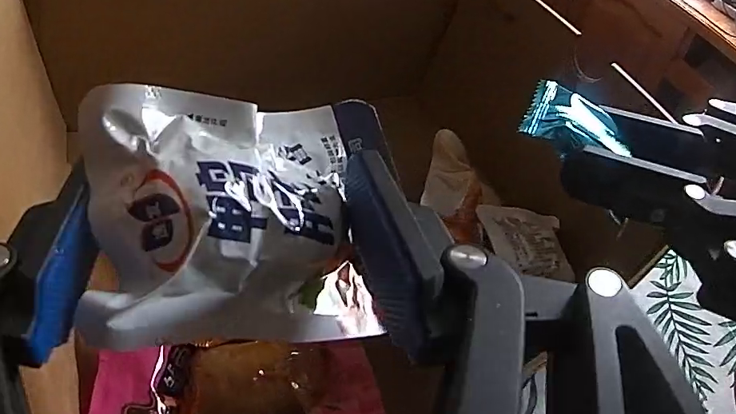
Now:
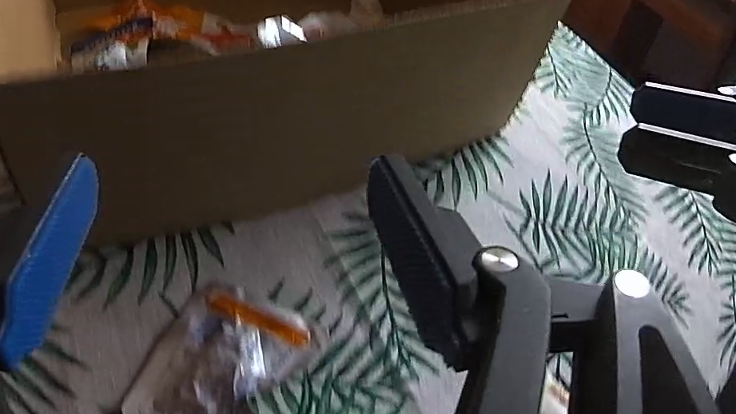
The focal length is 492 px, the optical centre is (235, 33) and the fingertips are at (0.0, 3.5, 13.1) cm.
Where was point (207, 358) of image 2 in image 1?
out of view
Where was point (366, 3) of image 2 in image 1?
[450, 150]
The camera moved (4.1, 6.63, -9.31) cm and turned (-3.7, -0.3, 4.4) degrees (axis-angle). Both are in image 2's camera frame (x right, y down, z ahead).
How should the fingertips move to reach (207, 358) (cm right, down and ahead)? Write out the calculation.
Match in image 1: out of view, so can't triangulate
Depth by eye ≈ 17.2 cm
Right of the camera ≈ -1.2 cm
Down from the camera ≈ 13.5 cm
Offset = (right, down, depth) − fingertips = (-1.2, 13.5, 17.2) − (0.0, 3.5, 13.1) = (-1.2, 10.0, 4.1) cm
If I closed now, would that point be between the fingertips? no
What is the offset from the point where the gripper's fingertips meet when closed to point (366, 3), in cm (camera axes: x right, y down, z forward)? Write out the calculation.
Match in image 1: (450, 150)
Lens distortion: too large to triangulate
Depth by eye ≈ 36.9 cm
Right of the camera ≈ 10.1 cm
Down from the camera ≈ -2.3 cm
Offset = (right, down, depth) − fingertips = (10.1, -2.3, 36.9) − (0.0, 3.5, 13.1) = (10.1, -5.8, 23.8) cm
If I closed now, would that point be between the fingertips? no
